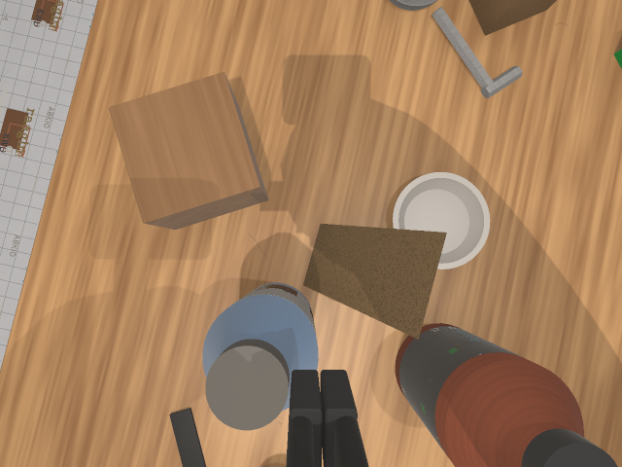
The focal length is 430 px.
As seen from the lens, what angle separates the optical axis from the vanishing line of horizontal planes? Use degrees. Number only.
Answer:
87
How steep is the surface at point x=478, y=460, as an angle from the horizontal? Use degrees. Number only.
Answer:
58
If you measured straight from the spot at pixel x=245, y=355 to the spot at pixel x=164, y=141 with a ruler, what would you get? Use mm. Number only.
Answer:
157
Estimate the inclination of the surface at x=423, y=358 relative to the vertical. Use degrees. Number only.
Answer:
0
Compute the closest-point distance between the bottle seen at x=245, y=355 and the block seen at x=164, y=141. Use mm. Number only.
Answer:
58
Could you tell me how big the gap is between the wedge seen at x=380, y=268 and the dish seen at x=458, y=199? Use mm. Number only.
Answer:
5
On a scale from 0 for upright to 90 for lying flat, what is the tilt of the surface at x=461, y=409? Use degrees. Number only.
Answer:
32
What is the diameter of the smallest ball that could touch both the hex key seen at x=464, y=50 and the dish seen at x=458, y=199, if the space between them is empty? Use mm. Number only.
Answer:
67
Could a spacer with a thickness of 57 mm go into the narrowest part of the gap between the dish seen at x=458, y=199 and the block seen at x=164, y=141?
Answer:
yes
